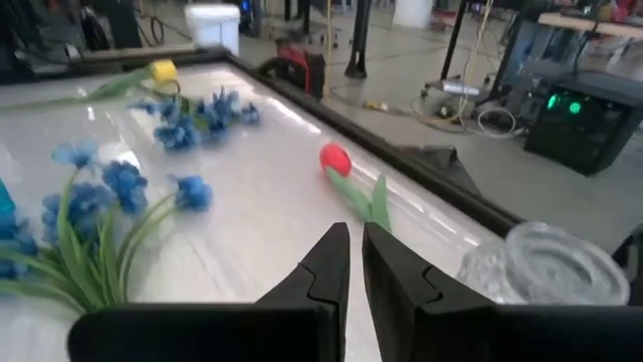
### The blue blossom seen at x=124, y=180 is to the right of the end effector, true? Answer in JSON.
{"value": false}

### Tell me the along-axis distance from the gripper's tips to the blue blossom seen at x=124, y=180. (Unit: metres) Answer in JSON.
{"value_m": 0.154}

